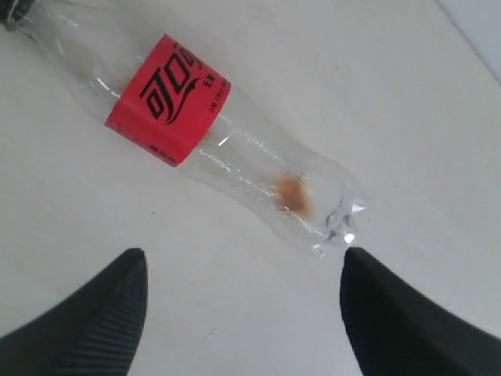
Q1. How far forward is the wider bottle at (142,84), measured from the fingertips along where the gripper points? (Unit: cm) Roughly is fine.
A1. 9 centimetres

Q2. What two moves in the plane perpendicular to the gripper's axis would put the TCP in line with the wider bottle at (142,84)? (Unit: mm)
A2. left: 51 millimetres, up: 46 millimetres

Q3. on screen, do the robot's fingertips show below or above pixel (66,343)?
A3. above

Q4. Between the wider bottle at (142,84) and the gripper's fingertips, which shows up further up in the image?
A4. the wider bottle at (142,84)

